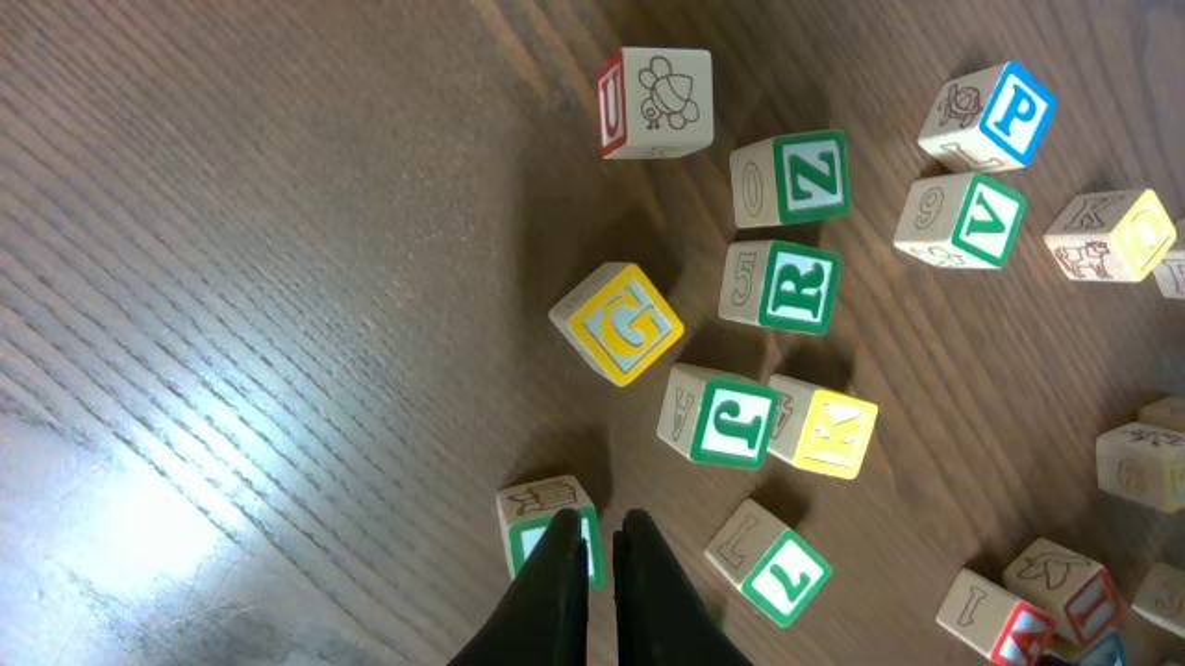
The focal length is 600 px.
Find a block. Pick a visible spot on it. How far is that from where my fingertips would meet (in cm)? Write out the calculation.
Where the fingertips would meet: pixel (590, 545), depth ≈ 9.5 cm
Block: pixel (615, 317), depth ≈ 19.4 cm
Ahead = object depth - fingertip depth = 19.4 - 9.5 = 9.9 cm
Right of the fingertips ≈ 0.7 cm
Down from the fingertips ≈ -3.9 cm
Distance = √(ahead² + right² + down²) = √(9.9² + 0.7² + (-3.9)²) = 10.7 cm
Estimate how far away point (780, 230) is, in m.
0.238
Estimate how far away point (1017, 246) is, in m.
0.274
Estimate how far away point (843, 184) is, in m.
0.211
